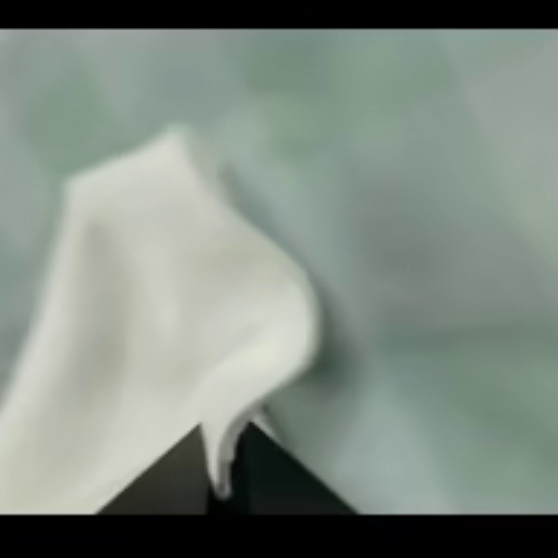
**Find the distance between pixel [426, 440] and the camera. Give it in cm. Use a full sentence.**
Seen from the camera, pixel [426, 440] lies at a depth of 15.3cm.

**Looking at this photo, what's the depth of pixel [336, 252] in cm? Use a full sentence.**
Relative to the camera, pixel [336, 252] sits at a depth of 14.5cm.

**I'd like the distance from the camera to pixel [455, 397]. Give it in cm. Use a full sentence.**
Looking through the camera, pixel [455, 397] is about 14.4cm away.

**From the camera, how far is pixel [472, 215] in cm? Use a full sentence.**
The camera sees pixel [472, 215] at a depth of 12.6cm.

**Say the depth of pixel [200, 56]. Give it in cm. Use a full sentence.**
In this image, the depth of pixel [200, 56] is roughly 14.5cm.

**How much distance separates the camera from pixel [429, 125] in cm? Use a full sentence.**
From the viewpoint of this photo, pixel [429, 125] is 12.4cm away.

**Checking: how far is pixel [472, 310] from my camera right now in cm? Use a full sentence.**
The camera sees pixel [472, 310] at a depth of 13.4cm.

